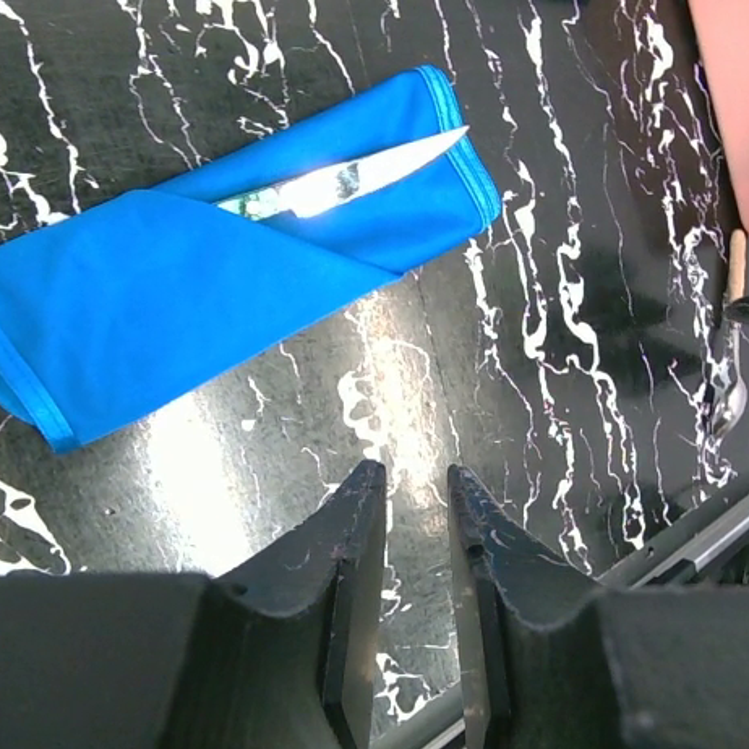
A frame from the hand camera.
Is the knife at (320,190) left or right of the gripper, and by how much?
=> To be in line with the knife at (320,190), the fingertips should slide 5.0 cm left.
Compute the distance along the gripper's forward axis from the finger tips to the knife at (320,190).
=> The knife at (320,190) lies ahead of the gripper tips, along the gripper axis, by 18.3 cm.
